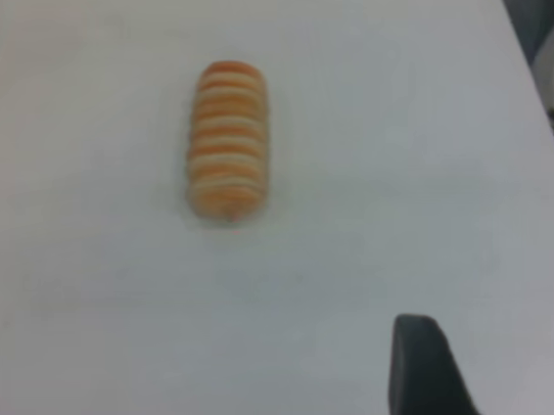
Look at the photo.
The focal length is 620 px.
(1) Which is nearer in depth, the spot at pixel column 19, row 374 or the spot at pixel column 108, row 168?
Solution: the spot at pixel column 19, row 374
(2) For this image, determine the depth of the spot at pixel column 336, row 303. A rough figure will do.
Solution: about 449 mm
(3) The spot at pixel column 423, row 168 and the spot at pixel column 310, row 22: which of them is farther from the lens?
Solution: the spot at pixel column 310, row 22
(4) From the camera, how far is the spot at pixel column 256, row 157? A rough figure will do.
Solution: about 469 mm
(5) Judging from the image, how far is the spot at pixel column 310, row 22 from the spot at pixel column 336, row 303? A rough figure will do.
Solution: about 282 mm
(6) Tell me if the spot at pixel column 3, row 206 is nearer to the camera than 900 mm. Yes or no?
Solution: yes
(7) So how far is the spot at pixel column 256, row 157 from the spot at pixel column 19, row 374? A rough figure will do.
Solution: about 221 mm
